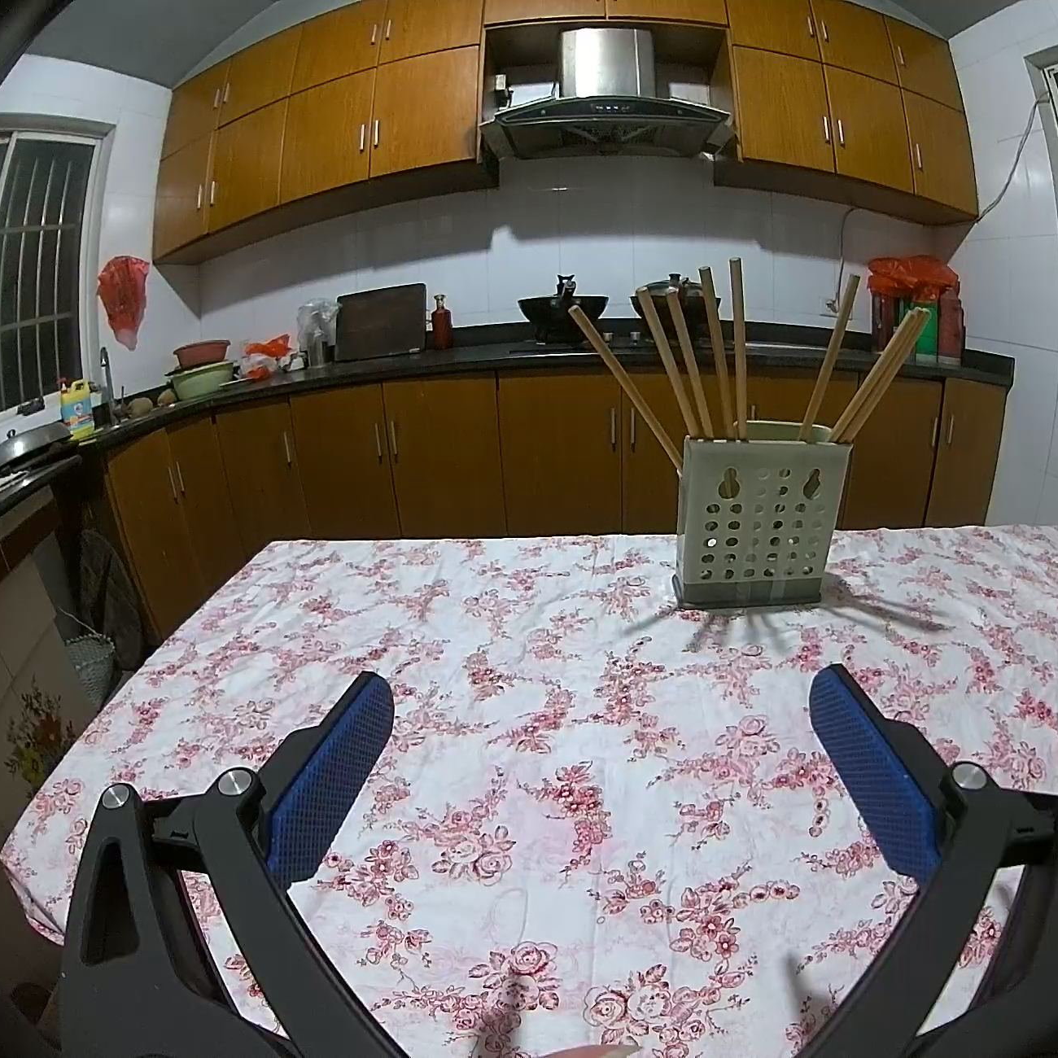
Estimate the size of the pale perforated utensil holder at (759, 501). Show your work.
Physical span ≈ 15.5 cm
Opposite edges: (757, 604), (768, 422)
Apparent span = sqrt((768 - 757)^2 + (604 - 422)^2) = 182 px
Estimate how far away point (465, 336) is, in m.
1.92
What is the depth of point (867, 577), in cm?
45.0
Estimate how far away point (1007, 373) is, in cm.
144.9
